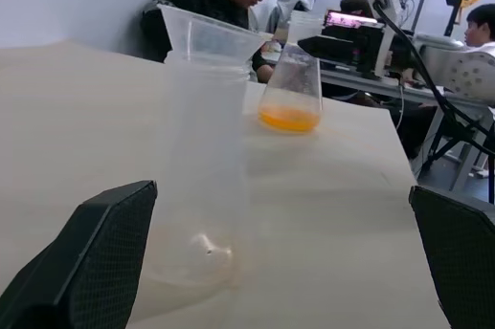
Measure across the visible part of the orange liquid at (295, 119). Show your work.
Physical size: about 8.3 cm
Endpoints: (259, 113), (317, 124)
Size in pixels = sqrt((317 - 259)^2 + (124 - 113)^2) = 59 px
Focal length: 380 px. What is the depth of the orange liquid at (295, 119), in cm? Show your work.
Distance = focal length * physical size / size in pixels = 380 * 8.3 / 59 = 53.5 cm
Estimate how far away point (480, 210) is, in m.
0.075
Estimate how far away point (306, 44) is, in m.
0.442
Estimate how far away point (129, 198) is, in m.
0.082
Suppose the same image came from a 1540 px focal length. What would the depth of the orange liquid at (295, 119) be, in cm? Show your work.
Distance = focal length * physical size / size in pixels = 1540 * 8.3 / 59 = 216.6 cm
